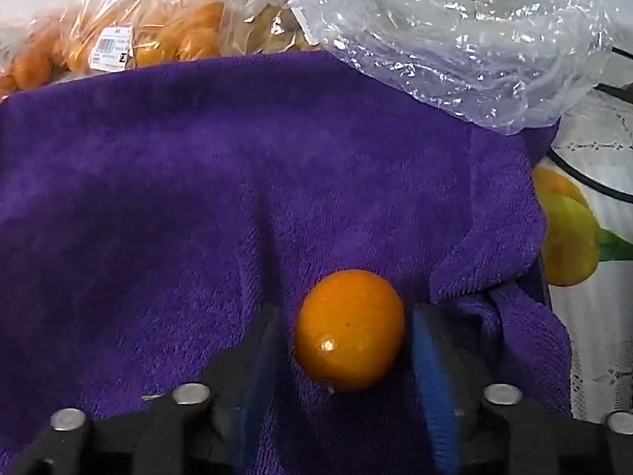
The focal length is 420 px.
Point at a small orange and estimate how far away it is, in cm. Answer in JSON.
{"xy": [351, 321], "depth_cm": 10.9}
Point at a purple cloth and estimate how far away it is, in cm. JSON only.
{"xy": [143, 207], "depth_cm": 18.4}
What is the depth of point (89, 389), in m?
0.125
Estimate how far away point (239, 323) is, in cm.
14.1
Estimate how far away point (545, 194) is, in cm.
17.6
